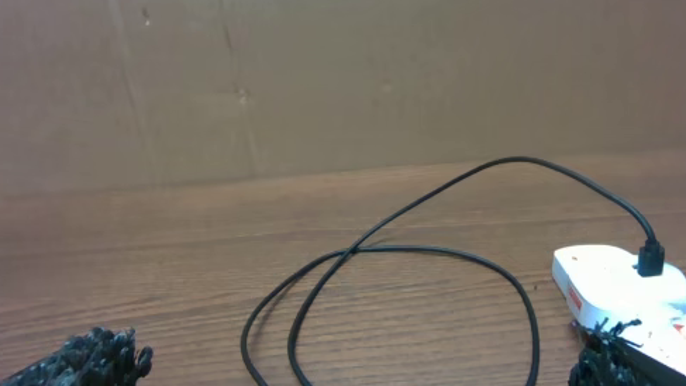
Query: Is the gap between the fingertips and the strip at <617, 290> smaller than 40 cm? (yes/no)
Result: yes
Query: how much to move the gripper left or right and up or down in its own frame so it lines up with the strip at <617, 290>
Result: right: 16.4 cm; down: 11.0 cm
